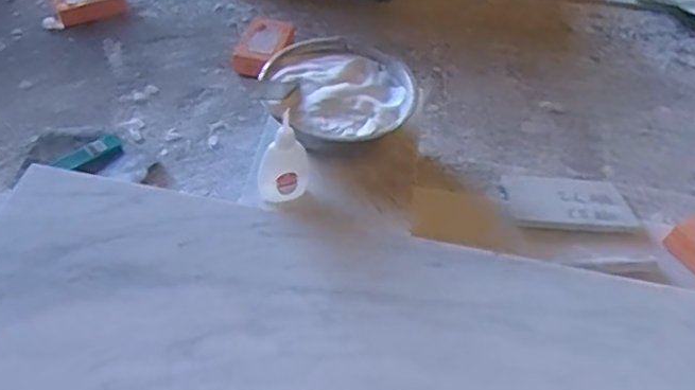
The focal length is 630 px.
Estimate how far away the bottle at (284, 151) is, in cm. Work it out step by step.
Endpoints: (288, 109), (287, 202)
True size ≈ 7.8 cm
Size in the image = sqrt((288 - 287)^2 + (202 - 109)^2) = 93 px
Distance = focal length * true size / size in the image = 630 * 7.8 / 93 = 52.8 cm
